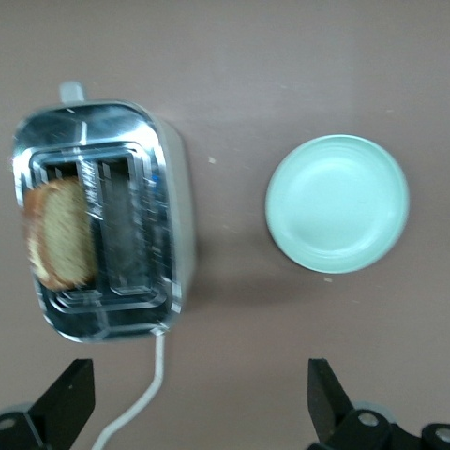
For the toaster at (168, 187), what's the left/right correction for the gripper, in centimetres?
Left by 4.7 cm
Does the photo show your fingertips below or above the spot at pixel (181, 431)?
Above
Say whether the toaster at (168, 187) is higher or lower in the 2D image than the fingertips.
Higher
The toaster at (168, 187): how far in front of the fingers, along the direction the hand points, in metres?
0.210 m
